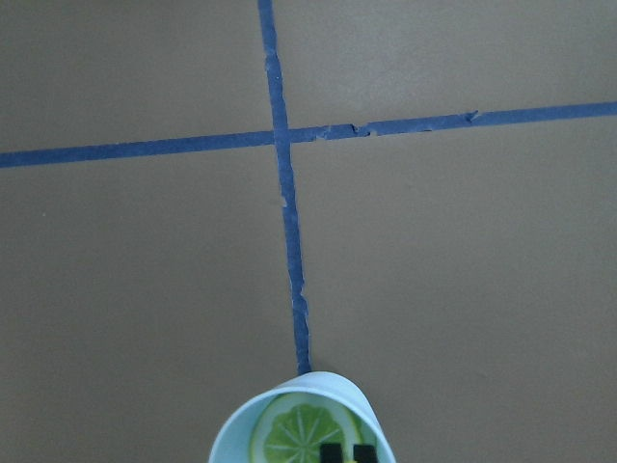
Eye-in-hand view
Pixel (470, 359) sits 274 mm from the camera.
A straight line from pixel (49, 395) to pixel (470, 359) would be 250 mm long.
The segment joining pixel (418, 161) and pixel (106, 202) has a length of 202 mm.
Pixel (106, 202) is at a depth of 279 mm.
